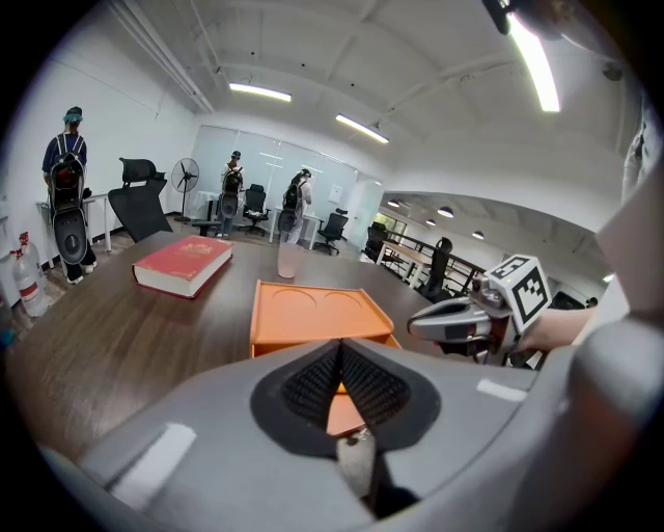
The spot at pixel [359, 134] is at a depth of 3.46 m.
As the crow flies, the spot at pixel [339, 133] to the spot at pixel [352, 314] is 4.65 m.
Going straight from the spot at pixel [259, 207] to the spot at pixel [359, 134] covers 3.26 m.
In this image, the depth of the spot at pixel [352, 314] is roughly 0.29 m.
